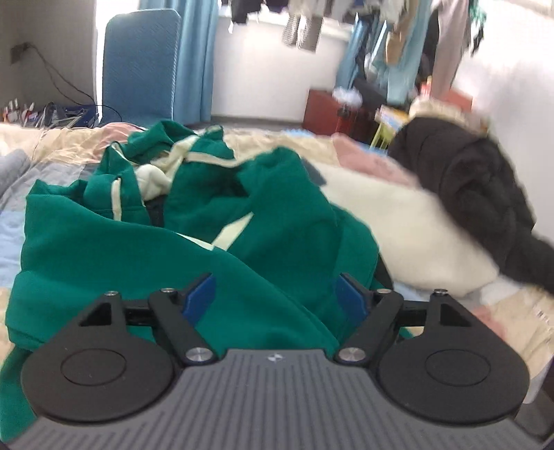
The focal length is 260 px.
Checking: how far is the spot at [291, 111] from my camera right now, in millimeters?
roughly 2236 millimeters

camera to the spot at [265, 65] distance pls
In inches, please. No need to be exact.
roughly 75 inches

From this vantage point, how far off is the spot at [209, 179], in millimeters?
roughly 372 millimeters

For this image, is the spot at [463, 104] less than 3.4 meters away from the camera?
yes

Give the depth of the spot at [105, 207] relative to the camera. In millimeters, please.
roughly 312 millimeters

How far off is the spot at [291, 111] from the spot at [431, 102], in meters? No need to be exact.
roughly 1.30 meters

